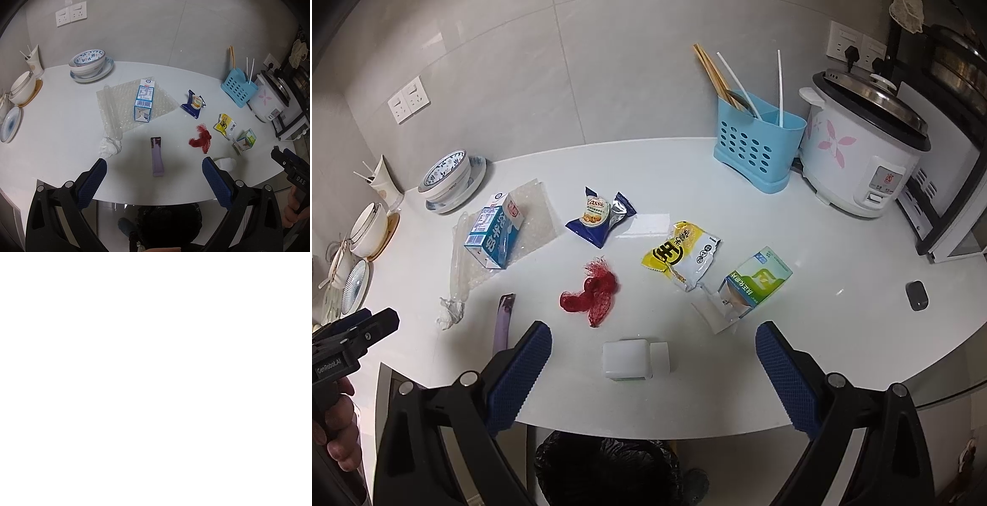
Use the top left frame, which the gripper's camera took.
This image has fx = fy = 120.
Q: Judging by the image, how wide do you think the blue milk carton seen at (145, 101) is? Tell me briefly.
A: Width-wise, the blue milk carton seen at (145, 101) comes in at 4.4cm.
